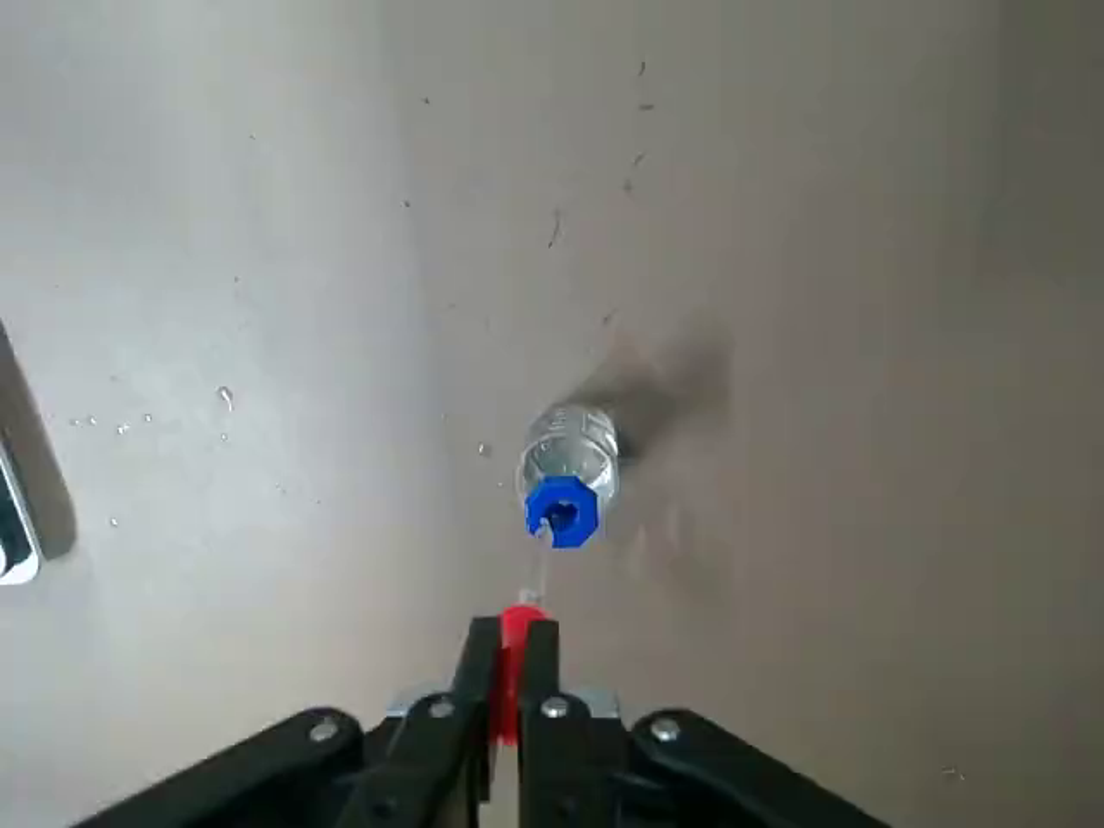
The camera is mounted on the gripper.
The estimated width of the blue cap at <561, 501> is 33 millimetres.
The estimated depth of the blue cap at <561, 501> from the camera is 319 millimetres.
